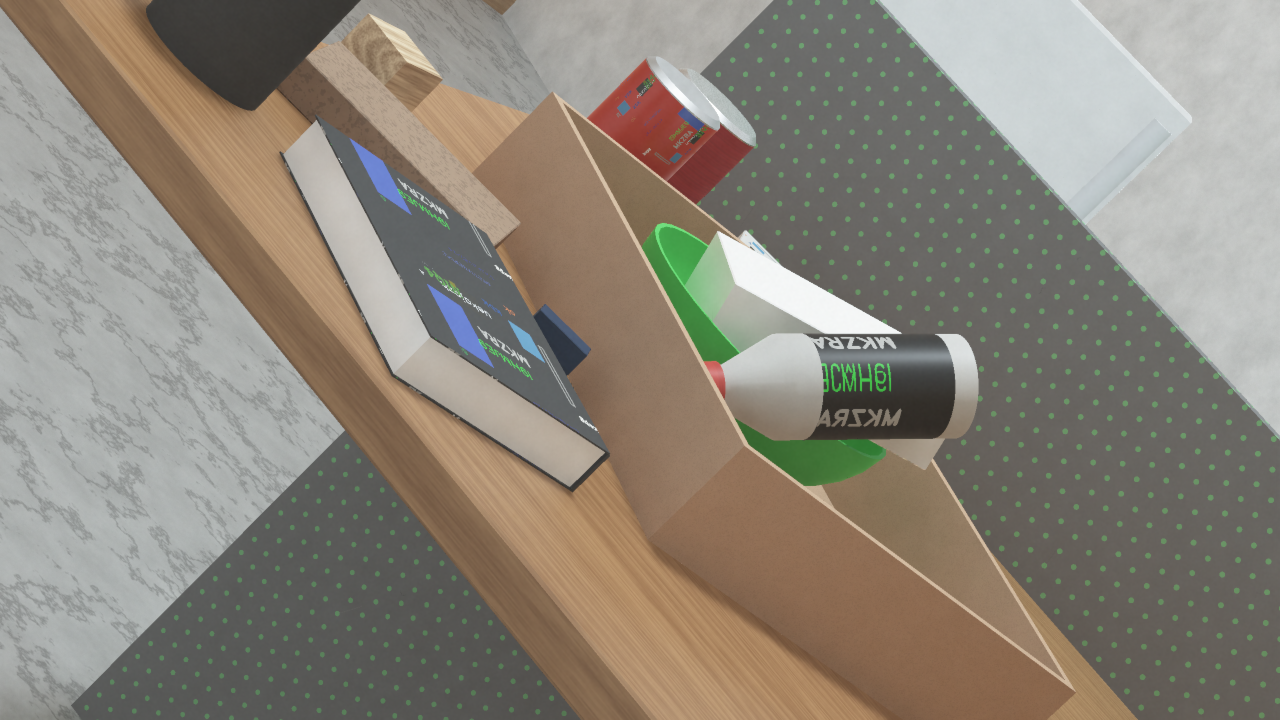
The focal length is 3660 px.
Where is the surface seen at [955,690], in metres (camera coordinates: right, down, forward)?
(0.182, 0.191, 2.115)

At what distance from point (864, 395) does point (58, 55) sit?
50.2cm

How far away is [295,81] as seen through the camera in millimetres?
2104

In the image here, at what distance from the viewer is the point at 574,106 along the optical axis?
20.035ft

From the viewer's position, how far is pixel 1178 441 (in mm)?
2614

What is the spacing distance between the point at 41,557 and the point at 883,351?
47.07 inches

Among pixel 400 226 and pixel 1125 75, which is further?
pixel 1125 75

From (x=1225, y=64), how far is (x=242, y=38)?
11.044 feet

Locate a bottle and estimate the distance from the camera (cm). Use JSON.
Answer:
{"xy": [852, 386], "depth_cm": 209.3}

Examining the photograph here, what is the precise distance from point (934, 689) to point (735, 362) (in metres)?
0.22

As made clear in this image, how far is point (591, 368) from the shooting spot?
2.11 m

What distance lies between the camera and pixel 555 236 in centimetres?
220.6

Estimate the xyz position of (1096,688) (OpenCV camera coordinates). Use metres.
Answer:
(0.322, 0.232, 2.583)

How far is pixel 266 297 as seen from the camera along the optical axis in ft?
6.09

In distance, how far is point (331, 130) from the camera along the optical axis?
2003mm

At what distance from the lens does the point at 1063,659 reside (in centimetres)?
257.2

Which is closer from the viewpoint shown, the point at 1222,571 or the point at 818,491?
the point at 818,491

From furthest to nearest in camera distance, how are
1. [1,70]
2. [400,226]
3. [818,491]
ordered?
[1,70], [818,491], [400,226]

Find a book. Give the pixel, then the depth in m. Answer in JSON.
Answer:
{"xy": [443, 306], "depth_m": 1.908}
